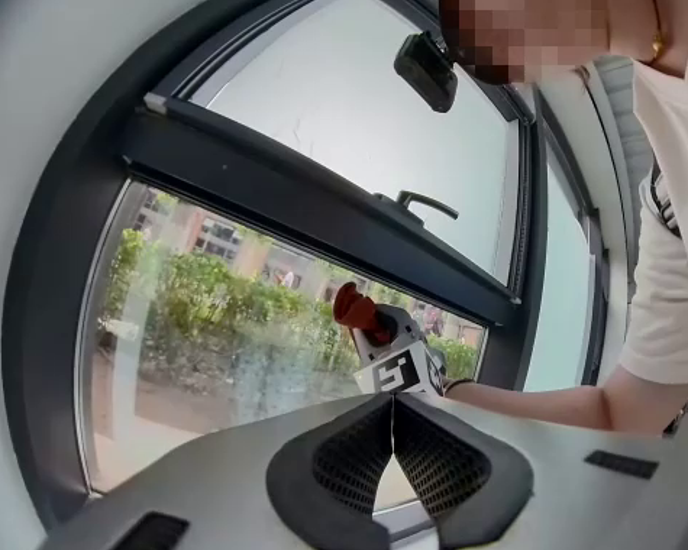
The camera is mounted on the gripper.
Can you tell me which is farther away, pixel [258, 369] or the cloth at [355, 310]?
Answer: Pixel [258, 369]
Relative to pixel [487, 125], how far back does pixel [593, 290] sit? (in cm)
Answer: Around 51.1 cm
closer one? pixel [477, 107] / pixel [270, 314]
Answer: Pixel [270, 314]
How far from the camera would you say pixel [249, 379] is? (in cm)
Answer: Around 41.3 cm
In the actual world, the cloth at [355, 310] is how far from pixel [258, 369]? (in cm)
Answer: Around 25.4 cm
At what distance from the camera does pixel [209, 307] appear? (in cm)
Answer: Around 38.6 cm
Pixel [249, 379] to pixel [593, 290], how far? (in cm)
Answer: Around 233.0 cm
